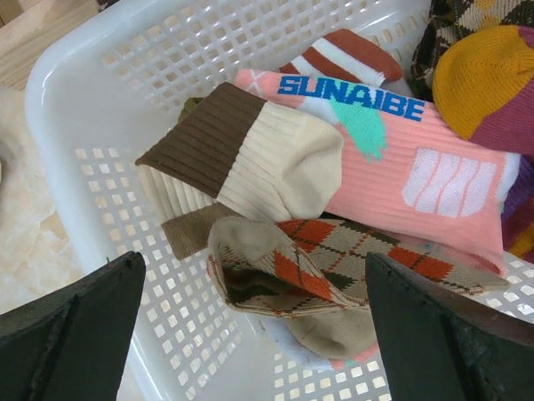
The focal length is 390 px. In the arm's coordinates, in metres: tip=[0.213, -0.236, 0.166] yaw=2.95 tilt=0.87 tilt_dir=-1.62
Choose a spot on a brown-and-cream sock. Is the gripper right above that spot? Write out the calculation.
Brown-and-cream sock: at (261, 161)
Spot straight below the gripper: (271, 248)
Offset right in the image ~ -0.009 m
Offset up in the image ~ 0.050 m
Image right, in the arm's axes = (cos(yaw), sin(yaw)) = (cos(2.95), sin(2.95)) = (-0.982, 0.190)
Image up, in the arm's axes = (-sin(yaw), cos(yaw)) = (-0.190, -0.982)
Move = offset right * image right + offset up * image up = -0.009 * (-0.982, 0.190) + 0.050 * (-0.190, -0.982) = (-0.001, -0.051) m
Goal = tip + move = (0.213, -0.236) + (-0.001, -0.051) = (0.212, -0.287) m
Distance to move = sqrt((-0.001)**2 + (-0.051)**2) = 0.051 m
Lined up (within 0.02 m)? 0.051 >= 0.02, so no
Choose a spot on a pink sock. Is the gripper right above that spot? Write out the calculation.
Pink sock: at (422, 178)
Spot straight below the gripper: (271, 248)
Offset right in the image ~ 0.089 m
Offset up in the image ~ 0.041 m
Image right, in the arm's axes = (cos(yaw), sin(yaw)) = (cos(2.95), sin(2.95)) = (-0.982, 0.190)
Image up, in the arm's axes = (-sin(yaw), cos(yaw)) = (-0.190, -0.982)
Move = offset right * image right + offset up * image up = 0.089 * (-0.982, 0.190) + 0.041 * (-0.190, -0.982) = (-0.095, -0.023) m
Goal = tip + move = (0.213, -0.236) + (-0.095, -0.023) = (0.118, -0.259) m
Distance to move = sqrt((-0.095)**2 + (-0.023)**2) = 0.098 m
Lined up (within 0.02 m)? 0.098 >= 0.02, so no
